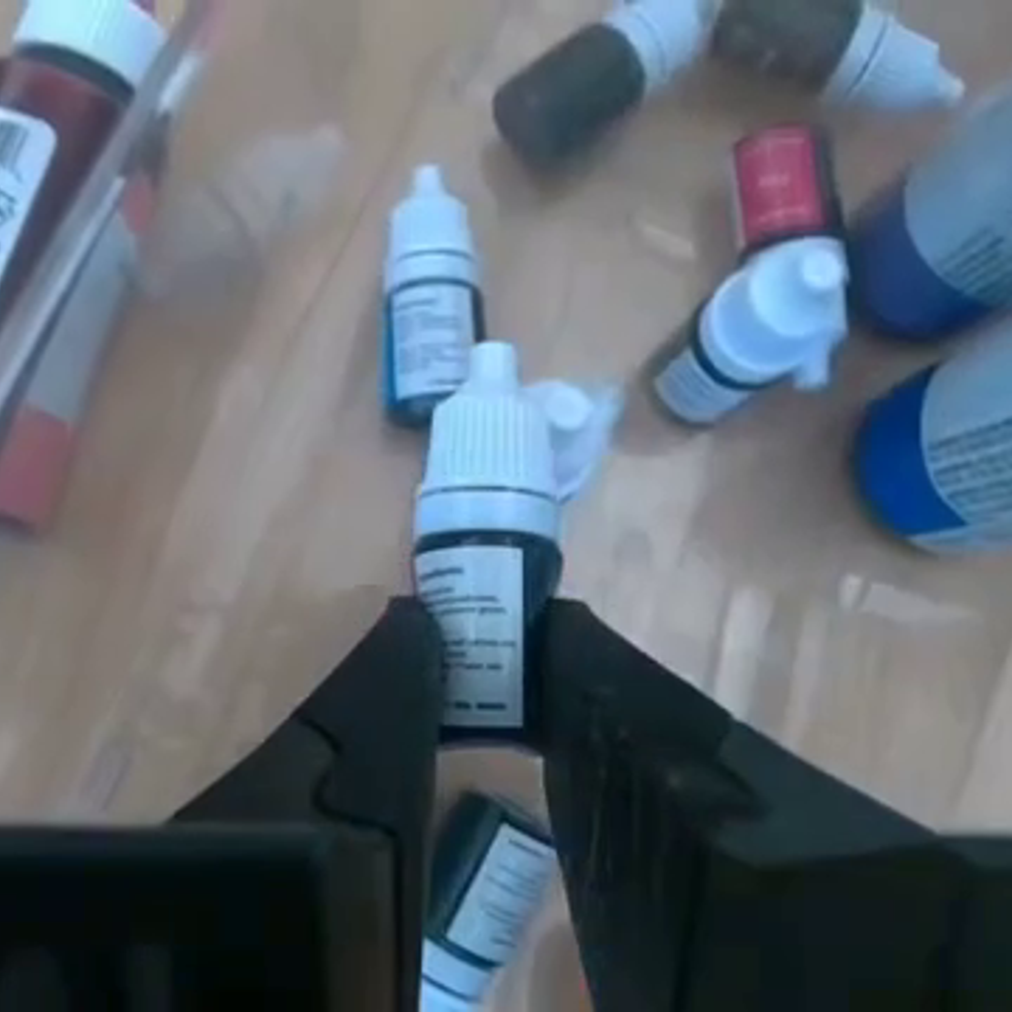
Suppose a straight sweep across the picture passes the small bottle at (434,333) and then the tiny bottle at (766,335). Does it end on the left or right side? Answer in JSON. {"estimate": "right"}
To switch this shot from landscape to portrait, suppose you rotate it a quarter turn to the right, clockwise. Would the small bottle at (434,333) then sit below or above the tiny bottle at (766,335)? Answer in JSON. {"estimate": "above"}
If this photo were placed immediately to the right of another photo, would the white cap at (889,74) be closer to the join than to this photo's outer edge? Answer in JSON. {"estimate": "no"}
